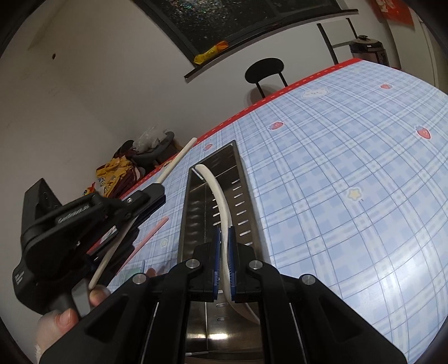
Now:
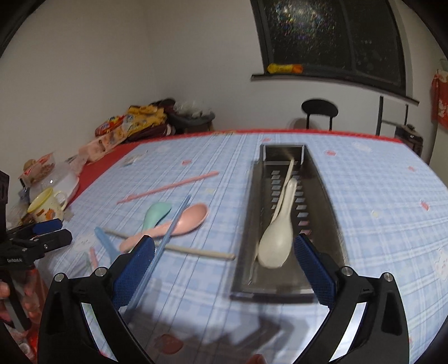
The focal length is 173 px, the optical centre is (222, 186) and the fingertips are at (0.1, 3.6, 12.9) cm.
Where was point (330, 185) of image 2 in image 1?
[280, 177]
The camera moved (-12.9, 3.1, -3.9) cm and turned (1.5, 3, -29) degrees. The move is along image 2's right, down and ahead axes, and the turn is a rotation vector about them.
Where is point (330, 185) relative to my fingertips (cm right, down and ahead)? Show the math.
In image 1: (280, 177)
Lens distortion: too large to triangulate
Depth ≈ 26.1 cm
Right of the camera ≈ 18.9 cm
Down from the camera ≈ -0.1 cm
From the fingertips = (right, down, depth) - fingertips = (18.9, -0.1, 26.1) - (0.1, 3.6, 12.9) = (18.8, -3.7, 13.2) cm
Between the fingers? no
